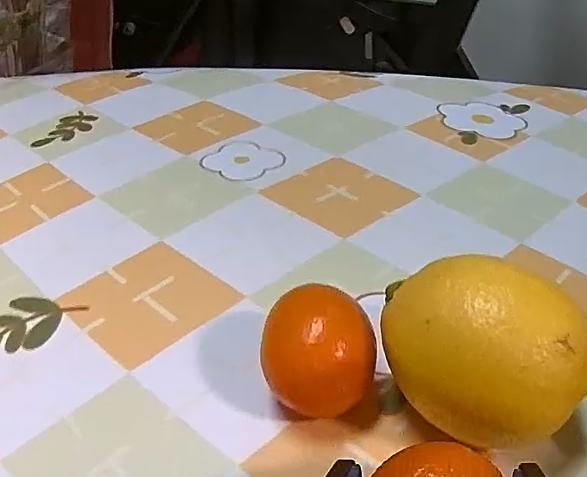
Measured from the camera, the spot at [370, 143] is 35.1 centimetres away.
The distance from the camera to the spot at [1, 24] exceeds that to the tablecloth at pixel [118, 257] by 61.1 centimetres.
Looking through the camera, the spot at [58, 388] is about 20.6 centimetres away.
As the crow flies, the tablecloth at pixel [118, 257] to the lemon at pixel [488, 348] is 16.5 centimetres.
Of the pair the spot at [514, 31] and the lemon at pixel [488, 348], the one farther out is the spot at [514, 31].
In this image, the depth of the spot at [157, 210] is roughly 29.5 centimetres.
